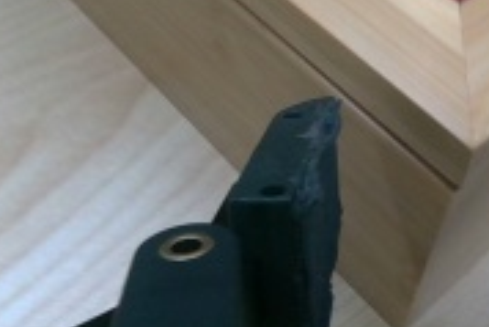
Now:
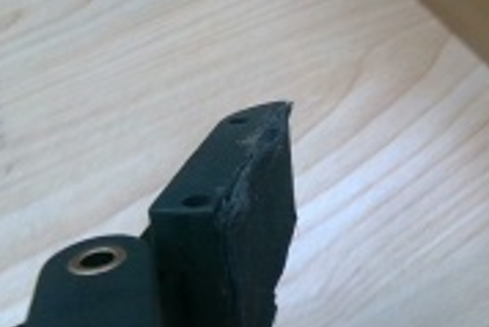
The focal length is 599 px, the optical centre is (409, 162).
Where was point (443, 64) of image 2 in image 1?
[134, 122]
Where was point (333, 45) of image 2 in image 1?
[0, 107]
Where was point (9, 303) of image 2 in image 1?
out of view
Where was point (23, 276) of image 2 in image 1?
out of view
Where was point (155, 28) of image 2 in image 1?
out of view
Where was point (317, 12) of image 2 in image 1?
out of view
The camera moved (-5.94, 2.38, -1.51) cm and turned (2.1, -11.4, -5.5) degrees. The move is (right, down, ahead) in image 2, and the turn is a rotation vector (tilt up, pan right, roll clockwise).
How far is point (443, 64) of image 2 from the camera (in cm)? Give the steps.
In image 1: (134, 122)
Lens distortion: small
Without the rotation = (134, 122) rotated by (-2.1, 11.4, 5.5) degrees = (272, 127)
Parallax in x = 272 - 443 = -171 px
Pixels from centre = 272 - 409 = -137 px
Depth = (focal length * move right - pixels from centre * move ahead) / parallax = (599 * (-5.94) - (-137) * (-1.51)) / (-171) = (-3558.06 - 206.87) / (-171) = -3764.93 / (-171) = 22.0 cm
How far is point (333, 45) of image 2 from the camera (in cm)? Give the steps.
In image 1: (0, 107)
Lens distortion: too large to triangulate
Estimated depth: about 22.5 cm
